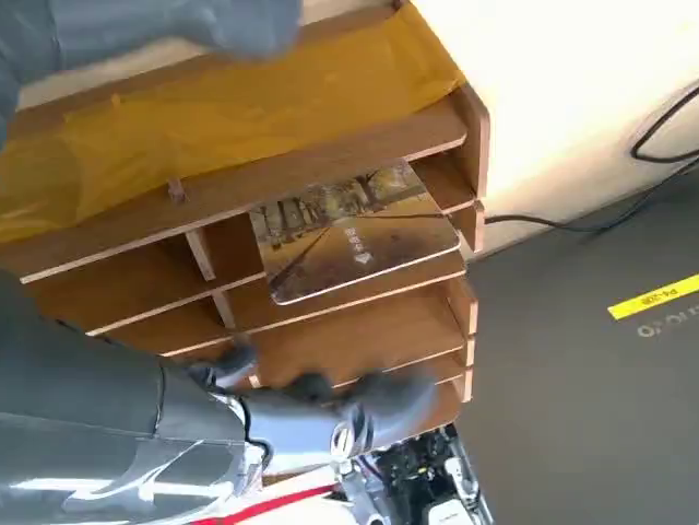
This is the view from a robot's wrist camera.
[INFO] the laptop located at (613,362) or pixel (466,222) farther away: laptop located at (613,362)
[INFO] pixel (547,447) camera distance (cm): 34.5
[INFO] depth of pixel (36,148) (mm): 166
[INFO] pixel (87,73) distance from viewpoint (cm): 17.8
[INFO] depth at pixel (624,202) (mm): 466
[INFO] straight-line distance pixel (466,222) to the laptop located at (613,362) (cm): 24.3
